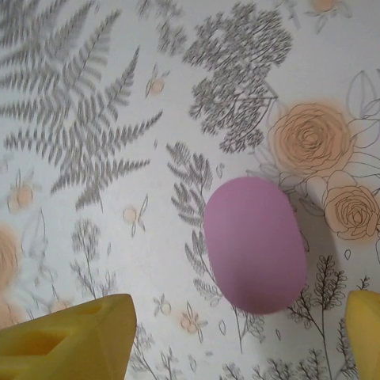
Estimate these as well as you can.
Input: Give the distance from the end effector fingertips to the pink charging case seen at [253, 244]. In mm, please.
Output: Roughly 40 millimetres.
